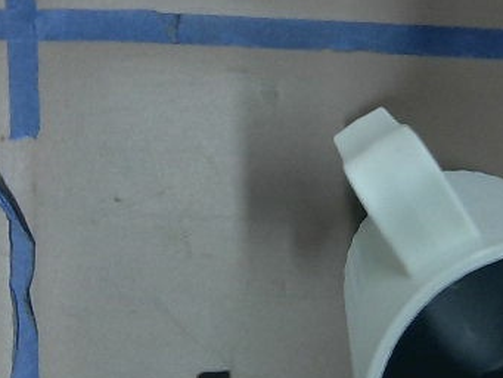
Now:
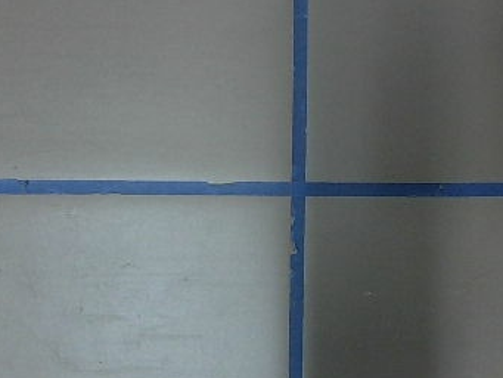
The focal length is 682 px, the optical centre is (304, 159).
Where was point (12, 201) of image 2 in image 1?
[144, 57]
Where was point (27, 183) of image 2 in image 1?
[176, 20]
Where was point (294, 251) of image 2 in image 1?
out of view
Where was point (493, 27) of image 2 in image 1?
out of view
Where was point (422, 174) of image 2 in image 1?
out of view
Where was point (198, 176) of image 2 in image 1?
out of view
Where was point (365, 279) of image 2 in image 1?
out of view
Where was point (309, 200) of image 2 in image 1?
out of view
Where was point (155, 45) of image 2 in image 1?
out of view
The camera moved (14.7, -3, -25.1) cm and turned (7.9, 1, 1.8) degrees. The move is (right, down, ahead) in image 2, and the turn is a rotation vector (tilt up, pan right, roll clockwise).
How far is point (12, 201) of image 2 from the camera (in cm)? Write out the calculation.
Same point in image 1: (144, 57)
Lens distortion: small
Without the rotation = (144, 57) rotated by (-7.9, -1, -1.8) degrees = (131, 157)
Shift in x = 131 − 12 = 119 px
Pixels from centre = 131 − 304 = -173 px
Depth = (focal length × move right − pixels from centre × move ahead) ÷ shift = (682 × 14.7 − (-173) × (-25.1)) ÷ 119 = (10025.4 − 4342.3) ÷ 119 = 5683.1 ÷ 119 = 47.8 cm
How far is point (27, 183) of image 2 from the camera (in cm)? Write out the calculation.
Same point in image 1: (176, 20)
Lens distortion: small
Without the rotation = (176, 20) rotated by (-7.9, -1, -1.8) degrees = (163, 120)
Shift in x = 163 − 27 = 136 px
Pixels from centre = 163 − 304 = -141 px
Depth = (focal length × move right − pixels from centre × move ahead) ÷ shift = (682 × 14.7 − (-141) × (-25.1)) ÷ 136 = (10025.4 − 3539.1) ÷ 136 = 6486.3 ÷ 136 = 47.7 cm
